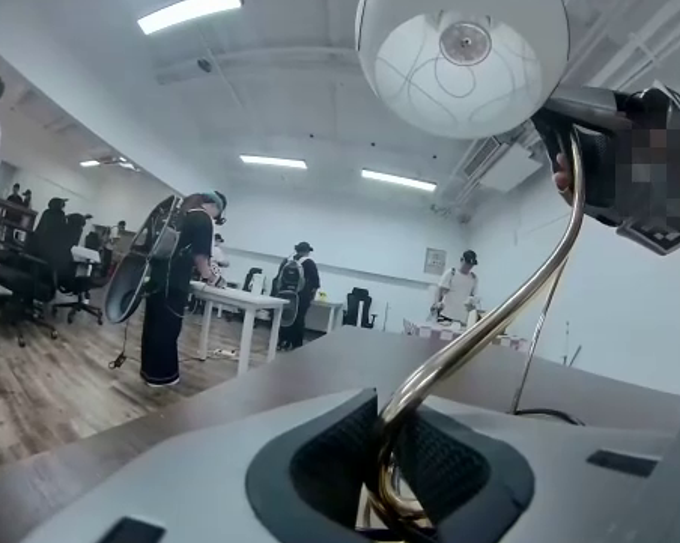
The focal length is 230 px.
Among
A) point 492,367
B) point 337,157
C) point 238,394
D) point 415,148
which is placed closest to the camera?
point 238,394

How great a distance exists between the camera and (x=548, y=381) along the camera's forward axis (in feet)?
1.249

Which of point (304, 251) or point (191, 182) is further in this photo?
point (191, 182)

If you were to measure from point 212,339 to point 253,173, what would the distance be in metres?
3.653

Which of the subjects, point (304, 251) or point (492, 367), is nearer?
point (492, 367)

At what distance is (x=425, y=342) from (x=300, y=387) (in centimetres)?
67.4

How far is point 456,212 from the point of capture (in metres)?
4.440

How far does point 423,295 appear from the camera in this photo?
14.593 ft

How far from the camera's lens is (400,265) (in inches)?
179.24

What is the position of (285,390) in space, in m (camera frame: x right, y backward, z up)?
(-0.086, -0.317, -0.174)

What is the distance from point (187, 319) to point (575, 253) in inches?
210.20

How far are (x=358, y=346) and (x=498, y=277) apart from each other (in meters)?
3.374

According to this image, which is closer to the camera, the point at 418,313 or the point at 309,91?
the point at 309,91

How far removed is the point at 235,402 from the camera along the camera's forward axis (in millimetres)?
259

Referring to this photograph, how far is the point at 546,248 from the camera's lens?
200.6 cm

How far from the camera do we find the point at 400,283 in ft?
14.848

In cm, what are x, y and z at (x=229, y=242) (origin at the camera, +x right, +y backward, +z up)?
(-246.4, -496.0, 62.7)

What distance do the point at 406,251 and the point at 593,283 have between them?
135.27 inches

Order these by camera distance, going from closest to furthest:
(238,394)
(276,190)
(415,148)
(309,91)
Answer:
1. (238,394)
2. (309,91)
3. (415,148)
4. (276,190)

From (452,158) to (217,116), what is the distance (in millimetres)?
4034

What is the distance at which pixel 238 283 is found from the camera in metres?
4.809

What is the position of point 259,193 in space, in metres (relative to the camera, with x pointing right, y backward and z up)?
(-1.832, -4.970, 1.731)

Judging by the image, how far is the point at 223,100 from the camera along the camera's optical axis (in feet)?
9.864
